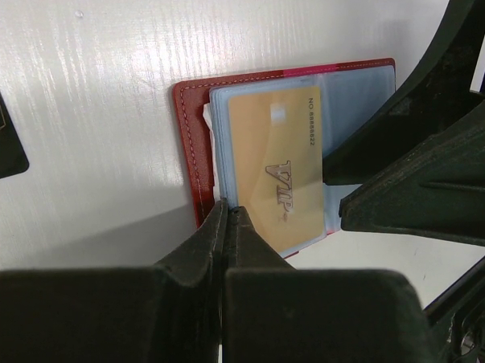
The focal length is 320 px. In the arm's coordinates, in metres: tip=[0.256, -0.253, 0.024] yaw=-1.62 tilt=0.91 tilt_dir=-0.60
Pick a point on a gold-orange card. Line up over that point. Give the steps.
Gold-orange card: at (276, 125)
Going straight down, the gripper lands at: (223, 209)
Offset right in the image ≈ 0.023 m
Offset up in the image ≈ 0.041 m
Image right, in the arm's axes = (cos(yaw), sin(yaw)) = (cos(-1.62), sin(-1.62)) = (-0.049, -0.999)
Image up, in the arm's axes = (-sin(yaw), cos(yaw)) = (0.999, -0.049)
Move = offset right · image right + offset up · image up = 0.023 · (-0.049, -0.999) + 0.041 · (0.999, -0.049) = (0.040, -0.025) m
New position = tip + move = (0.256, -0.253) + (0.040, -0.025) = (0.296, -0.278) m
Distance to move = √(0.040² + (-0.025)²) = 0.047 m
Lined up before the move (within 0.02 m)? 0.047 ≥ 0.02, so no
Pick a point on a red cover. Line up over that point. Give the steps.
Red cover: at (191, 94)
Going straight down, the gripper lands at: (223, 209)
Offset right in the image ≈ -0.018 m
Offset up in the image ≈ 0.055 m
Image right, in the arm's axes = (cos(yaw), sin(yaw)) = (cos(-1.62), sin(-1.62)) = (-0.049, -0.999)
Image up, in the arm's axes = (-sin(yaw), cos(yaw)) = (0.999, -0.049)
Move = offset right · image right + offset up · image up = -0.018 · (-0.049, -0.999) + 0.055 · (0.999, -0.049) = (0.056, 0.015) m
New position = tip + move = (0.256, -0.253) + (0.056, 0.015) = (0.312, -0.238) m
Distance to move = √(0.056² + 0.015²) = 0.058 m
Lined up before the move (within 0.02 m)? 0.058 ≥ 0.02, so no
